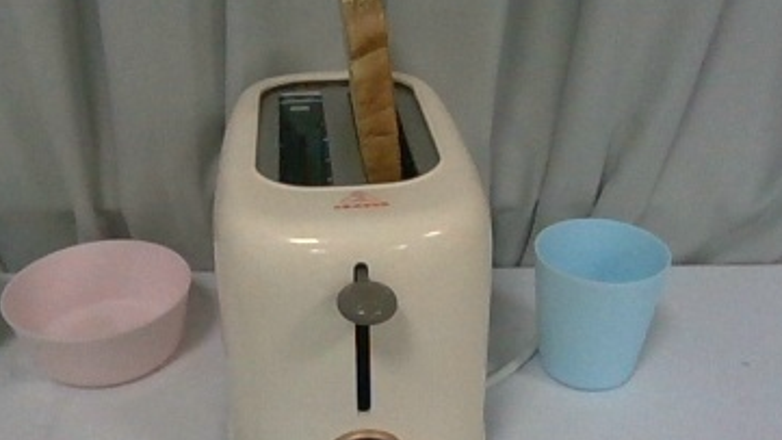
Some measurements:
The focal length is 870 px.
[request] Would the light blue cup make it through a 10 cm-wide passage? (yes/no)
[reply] Yes.
